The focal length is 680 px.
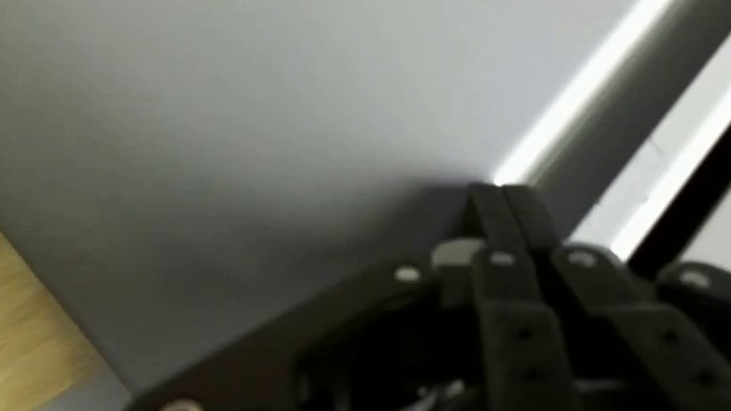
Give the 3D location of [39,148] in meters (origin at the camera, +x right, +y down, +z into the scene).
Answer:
(-0.090, -0.016, 0.189)

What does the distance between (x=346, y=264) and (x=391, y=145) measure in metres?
0.034

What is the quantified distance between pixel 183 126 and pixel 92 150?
26mm

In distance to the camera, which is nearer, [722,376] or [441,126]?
[722,376]

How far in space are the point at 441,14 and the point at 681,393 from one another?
13.0 cm

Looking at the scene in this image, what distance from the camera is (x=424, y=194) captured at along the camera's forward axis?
0.575 ft

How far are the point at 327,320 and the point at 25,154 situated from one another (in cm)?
12.2

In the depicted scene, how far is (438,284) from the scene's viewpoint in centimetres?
12.6

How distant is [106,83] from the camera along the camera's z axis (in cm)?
19.4

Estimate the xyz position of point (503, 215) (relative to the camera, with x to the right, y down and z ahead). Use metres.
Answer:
(0.032, 0.002, 0.157)

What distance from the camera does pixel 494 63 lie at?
0.184 metres

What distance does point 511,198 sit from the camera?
164 mm

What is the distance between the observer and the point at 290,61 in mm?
190

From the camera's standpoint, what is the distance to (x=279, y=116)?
186 mm

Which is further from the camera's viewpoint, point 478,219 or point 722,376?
point 478,219

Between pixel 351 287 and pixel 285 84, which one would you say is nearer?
pixel 351 287

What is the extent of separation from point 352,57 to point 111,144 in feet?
0.232

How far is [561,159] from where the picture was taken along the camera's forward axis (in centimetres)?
18.0

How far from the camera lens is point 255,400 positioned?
0.095 m

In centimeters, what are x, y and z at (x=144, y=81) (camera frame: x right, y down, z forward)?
(-6.3, -3.5, 19.3)
